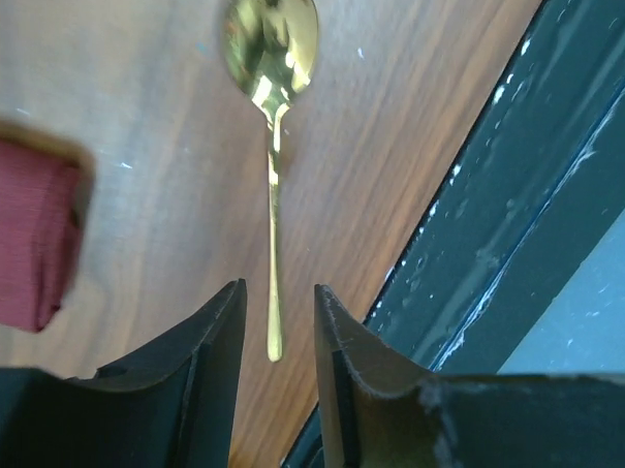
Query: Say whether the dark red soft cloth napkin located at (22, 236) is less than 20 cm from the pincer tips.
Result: Yes.
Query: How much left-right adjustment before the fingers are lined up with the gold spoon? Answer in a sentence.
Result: Compared with the fingertips, the gold spoon sits off to the side by 0.3 cm to the left.
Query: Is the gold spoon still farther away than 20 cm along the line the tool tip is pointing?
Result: No.
